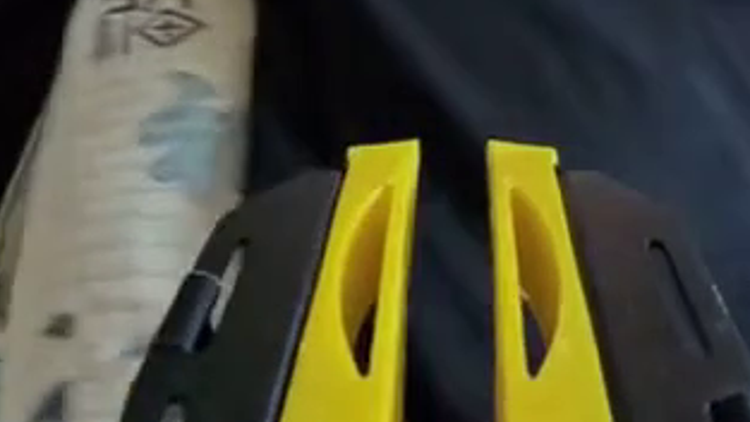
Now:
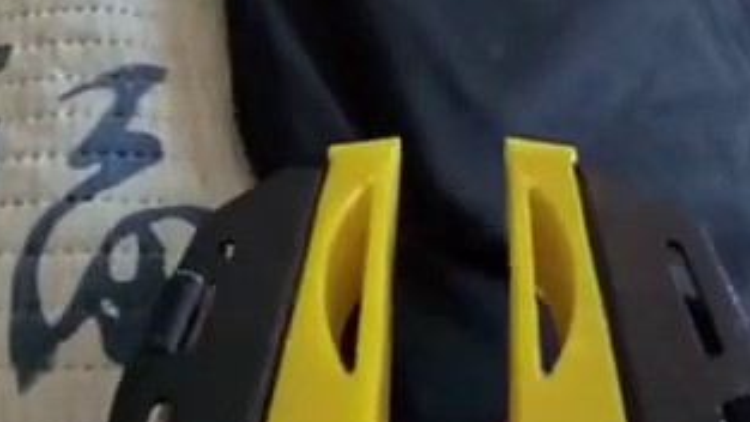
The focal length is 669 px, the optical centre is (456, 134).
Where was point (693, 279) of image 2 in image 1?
on the gripper
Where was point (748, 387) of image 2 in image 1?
on the gripper
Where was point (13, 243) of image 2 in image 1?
out of view
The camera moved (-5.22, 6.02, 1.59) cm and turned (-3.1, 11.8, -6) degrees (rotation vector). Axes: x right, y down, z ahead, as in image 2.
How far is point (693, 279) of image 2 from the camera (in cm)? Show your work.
In image 1: it moves with the camera, so can't triangulate
Depth ≈ 9.0 cm
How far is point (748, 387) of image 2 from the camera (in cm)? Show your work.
In image 1: it moves with the camera, so can't triangulate
Depth ≈ 7.4 cm
